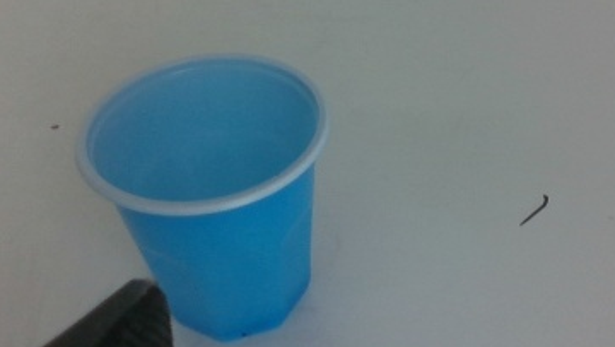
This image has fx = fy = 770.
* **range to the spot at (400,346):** 0.264 m
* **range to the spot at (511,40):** 0.392 m
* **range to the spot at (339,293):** 0.282 m
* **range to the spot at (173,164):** 0.271 m
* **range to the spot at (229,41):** 0.403 m
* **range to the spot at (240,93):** 0.258 m
